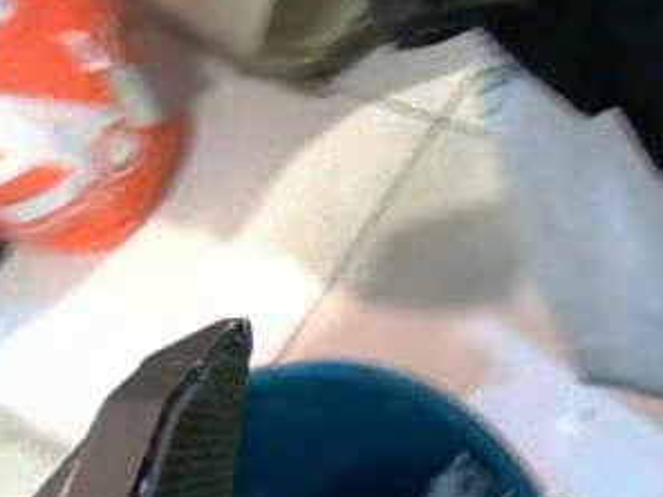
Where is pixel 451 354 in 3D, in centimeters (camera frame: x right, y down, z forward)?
(11.8, 10.3, 88.5)

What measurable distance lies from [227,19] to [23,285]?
37.9 cm

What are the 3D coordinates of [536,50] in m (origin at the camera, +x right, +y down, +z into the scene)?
(0.112, -0.109, 0.488)

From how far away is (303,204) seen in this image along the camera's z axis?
1.032 metres

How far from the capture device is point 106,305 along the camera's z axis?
3.303ft

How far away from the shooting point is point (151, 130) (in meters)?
1.013

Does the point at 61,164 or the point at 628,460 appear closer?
the point at 628,460

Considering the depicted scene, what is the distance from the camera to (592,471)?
783 millimetres

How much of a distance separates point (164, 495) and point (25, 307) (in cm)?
99.5

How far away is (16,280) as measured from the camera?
1050mm

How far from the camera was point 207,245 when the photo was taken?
102.5cm

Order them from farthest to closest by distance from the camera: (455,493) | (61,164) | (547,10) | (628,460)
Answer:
(61,164) → (628,460) → (455,493) → (547,10)

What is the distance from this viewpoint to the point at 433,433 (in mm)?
562

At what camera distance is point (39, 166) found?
2.994 ft

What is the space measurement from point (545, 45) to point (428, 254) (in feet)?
1.630

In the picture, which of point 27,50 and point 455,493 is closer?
point 455,493

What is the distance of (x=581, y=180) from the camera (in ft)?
1.965

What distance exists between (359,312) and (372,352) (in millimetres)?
49

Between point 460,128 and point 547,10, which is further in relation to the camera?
point 460,128

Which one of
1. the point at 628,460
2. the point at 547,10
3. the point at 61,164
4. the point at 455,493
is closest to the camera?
the point at 547,10

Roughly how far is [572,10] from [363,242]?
22.25 inches

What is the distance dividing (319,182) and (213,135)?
160 mm

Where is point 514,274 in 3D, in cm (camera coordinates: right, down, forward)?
(18.8, 2.6, 92.2)
